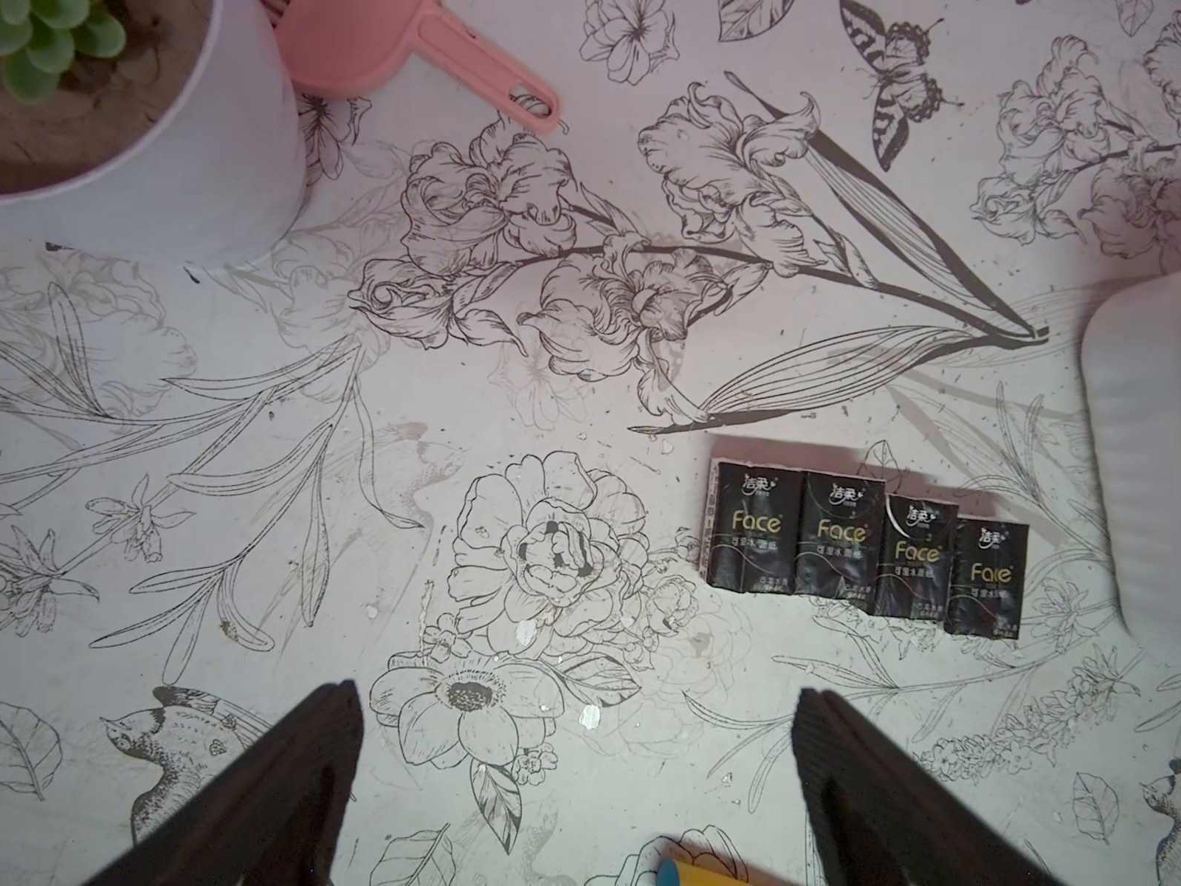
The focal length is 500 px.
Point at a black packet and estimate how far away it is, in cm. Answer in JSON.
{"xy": [985, 582], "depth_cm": 27.4}
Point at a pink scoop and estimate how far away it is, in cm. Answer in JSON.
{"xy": [345, 41], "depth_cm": 24.5}
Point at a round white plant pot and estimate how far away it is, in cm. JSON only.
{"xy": [198, 195], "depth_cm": 16.9}
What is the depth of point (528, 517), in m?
0.26
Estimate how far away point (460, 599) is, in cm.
25.8
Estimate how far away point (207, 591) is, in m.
0.24
